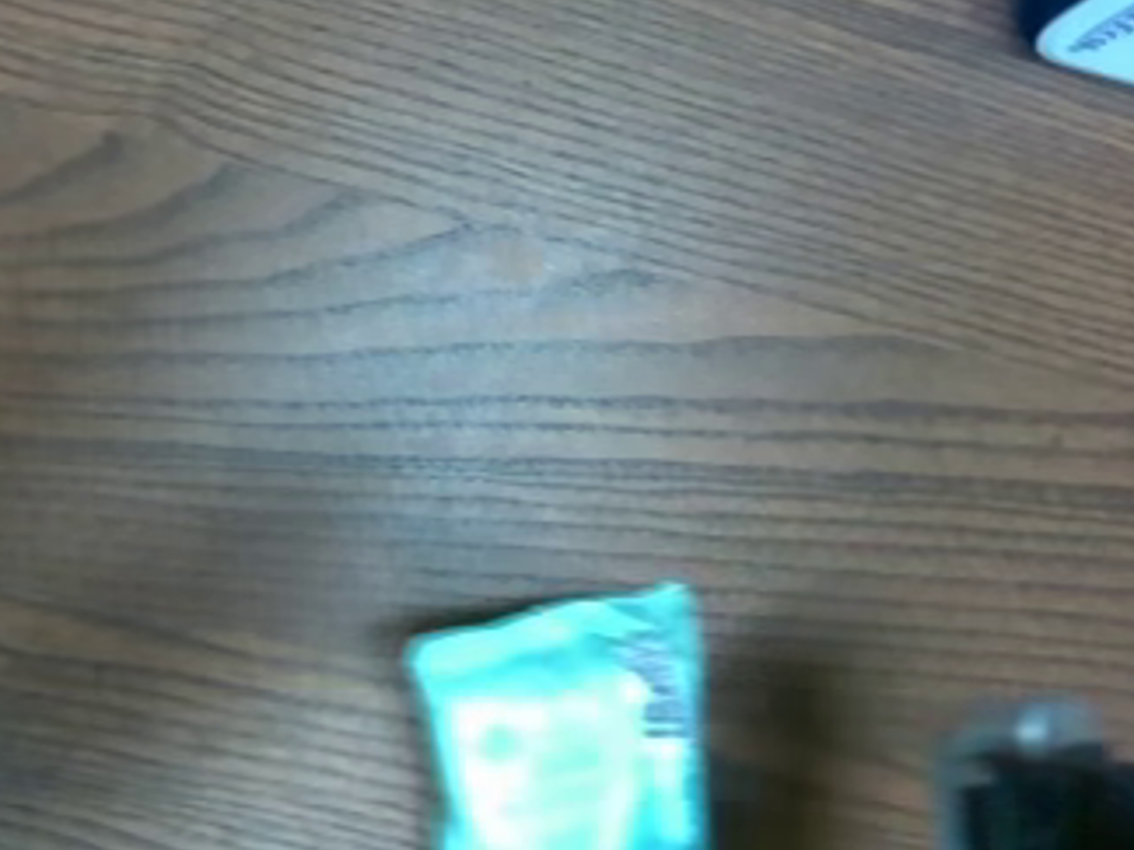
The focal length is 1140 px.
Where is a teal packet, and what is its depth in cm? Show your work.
Position in the image: (558, 687)
Edge pixels: (442, 831), (704, 814)
Apparent size = √((704 − 442)² + (831 − 814)²) = 263 px
Actual size ≈ 7.5 cm
Depth = focal length × actual size ÷ apparent size = 1140 × 7.5 ÷ 263 = 32.5 cm
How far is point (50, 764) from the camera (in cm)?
29.2
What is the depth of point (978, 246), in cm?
33.7
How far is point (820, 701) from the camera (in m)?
0.33
